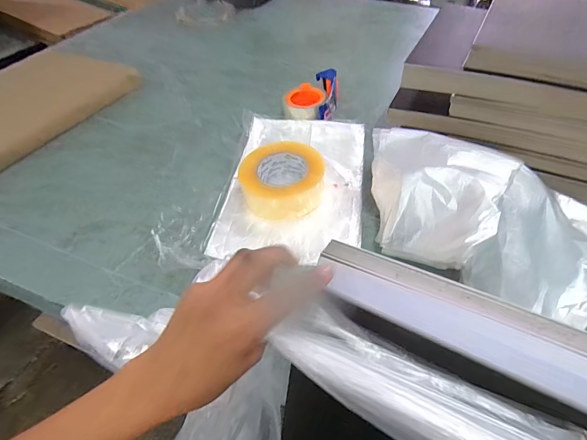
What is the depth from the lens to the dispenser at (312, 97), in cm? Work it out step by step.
Opposite edges: (285, 96), (337, 96)
Actual size parallel to the image plane ≈ 11.0 cm
Apparent size = 337 - 285 = 52 px
Focal length ≈ 360 px
Distance = focal length × actual size / apparent size = 360 × 11.0 / 52 = 76.2 cm
